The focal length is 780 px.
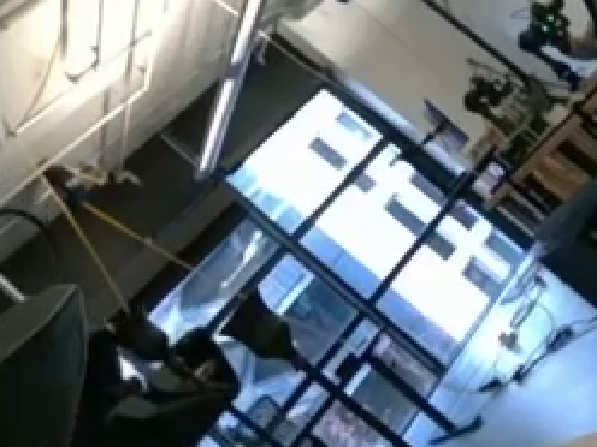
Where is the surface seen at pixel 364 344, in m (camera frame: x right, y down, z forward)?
(0.398, 0.727, 4.765)

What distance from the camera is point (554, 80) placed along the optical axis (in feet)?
12.994

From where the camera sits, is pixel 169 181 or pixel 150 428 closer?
pixel 150 428

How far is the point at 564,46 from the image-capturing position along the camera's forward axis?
3.565 metres

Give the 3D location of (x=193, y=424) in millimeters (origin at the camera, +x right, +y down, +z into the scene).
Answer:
(-68, 129, 509)

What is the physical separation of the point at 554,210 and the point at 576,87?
62.8cm

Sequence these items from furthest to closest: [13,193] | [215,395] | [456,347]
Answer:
[456,347] > [13,193] > [215,395]

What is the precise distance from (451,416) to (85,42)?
9.467 feet

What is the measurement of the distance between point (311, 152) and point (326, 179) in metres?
0.196

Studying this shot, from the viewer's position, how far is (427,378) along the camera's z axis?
471.4 centimetres

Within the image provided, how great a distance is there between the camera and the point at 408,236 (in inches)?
190.74

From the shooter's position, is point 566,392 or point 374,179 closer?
point 566,392

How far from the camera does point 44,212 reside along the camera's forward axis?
490.1 cm

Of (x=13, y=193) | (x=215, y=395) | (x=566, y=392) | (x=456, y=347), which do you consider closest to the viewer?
(x=215, y=395)

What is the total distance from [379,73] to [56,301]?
495.5 centimetres

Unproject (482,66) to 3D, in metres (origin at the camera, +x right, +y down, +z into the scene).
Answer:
(1.132, -0.975, 4.799)

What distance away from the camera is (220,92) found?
15.911ft

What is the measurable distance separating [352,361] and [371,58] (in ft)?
6.195

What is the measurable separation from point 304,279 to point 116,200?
133.1cm

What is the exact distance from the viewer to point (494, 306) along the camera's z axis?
4.689 meters

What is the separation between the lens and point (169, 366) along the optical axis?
557 mm

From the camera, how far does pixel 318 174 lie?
16.334 feet

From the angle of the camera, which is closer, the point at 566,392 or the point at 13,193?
the point at 566,392
